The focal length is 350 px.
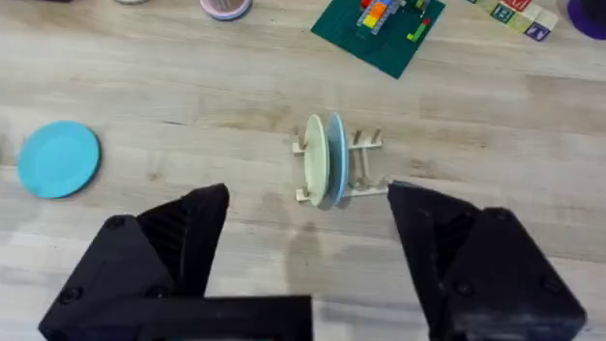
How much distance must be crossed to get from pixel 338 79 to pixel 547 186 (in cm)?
33.6

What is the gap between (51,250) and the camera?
1.588ft

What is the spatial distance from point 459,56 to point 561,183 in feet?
0.775

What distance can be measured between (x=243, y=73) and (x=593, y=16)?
54.0 centimetres

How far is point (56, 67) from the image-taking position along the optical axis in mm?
554

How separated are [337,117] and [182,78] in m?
0.276

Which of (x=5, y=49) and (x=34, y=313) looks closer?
(x=34, y=313)

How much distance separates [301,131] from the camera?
52.1cm

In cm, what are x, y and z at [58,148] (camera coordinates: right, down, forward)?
(-35.5, -3.2, 51.6)

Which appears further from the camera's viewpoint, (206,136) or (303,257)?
(206,136)

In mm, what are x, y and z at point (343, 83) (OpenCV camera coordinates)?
(62, -134, 540)

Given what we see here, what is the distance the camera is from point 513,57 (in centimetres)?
54.7

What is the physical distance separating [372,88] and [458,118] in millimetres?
135

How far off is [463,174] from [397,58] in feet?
0.665

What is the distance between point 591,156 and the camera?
506 millimetres

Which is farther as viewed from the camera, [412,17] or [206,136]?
[412,17]

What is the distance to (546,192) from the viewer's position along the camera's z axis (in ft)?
1.620

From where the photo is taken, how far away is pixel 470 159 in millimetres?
507

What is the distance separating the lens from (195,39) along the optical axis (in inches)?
22.15

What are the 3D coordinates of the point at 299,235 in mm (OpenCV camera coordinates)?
(-5, 88, 484)

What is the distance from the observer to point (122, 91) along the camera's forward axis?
542mm
